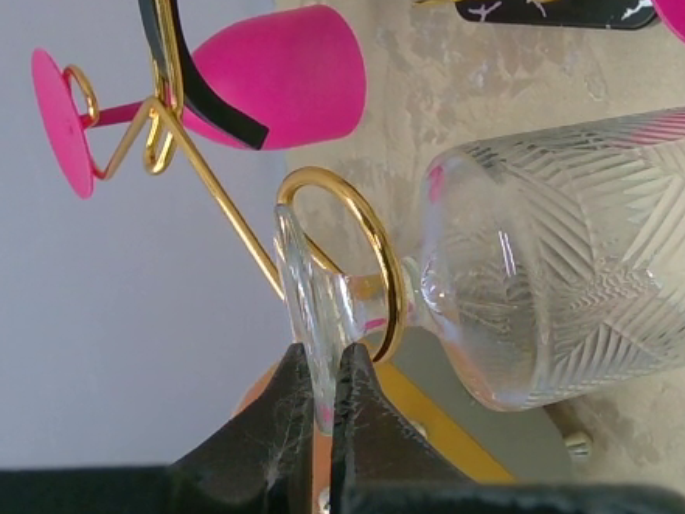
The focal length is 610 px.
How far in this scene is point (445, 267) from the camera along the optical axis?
139 mm

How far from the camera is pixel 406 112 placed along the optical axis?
503 millimetres

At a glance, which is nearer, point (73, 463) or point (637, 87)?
point (637, 87)

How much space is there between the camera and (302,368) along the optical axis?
125 mm

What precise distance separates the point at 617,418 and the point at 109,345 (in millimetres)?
465

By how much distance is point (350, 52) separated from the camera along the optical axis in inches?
14.35

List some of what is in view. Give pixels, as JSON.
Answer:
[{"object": "clear cut-glass wine glass", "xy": [606, 266]}]

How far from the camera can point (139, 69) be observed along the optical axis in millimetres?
544

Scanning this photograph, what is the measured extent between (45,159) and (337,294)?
1.517 feet

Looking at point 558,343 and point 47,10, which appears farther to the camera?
point 47,10

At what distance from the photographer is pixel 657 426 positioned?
42.3 cm

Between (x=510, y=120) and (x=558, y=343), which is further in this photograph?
(x=510, y=120)

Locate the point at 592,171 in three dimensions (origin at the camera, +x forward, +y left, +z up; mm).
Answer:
(132, -56, 19)

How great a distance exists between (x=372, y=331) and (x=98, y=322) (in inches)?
20.17

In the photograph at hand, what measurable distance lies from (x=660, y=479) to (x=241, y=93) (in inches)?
15.73

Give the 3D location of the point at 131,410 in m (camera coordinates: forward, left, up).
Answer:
(0.639, 0.221, -0.161)

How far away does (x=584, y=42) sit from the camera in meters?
0.373

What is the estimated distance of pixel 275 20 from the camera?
359mm
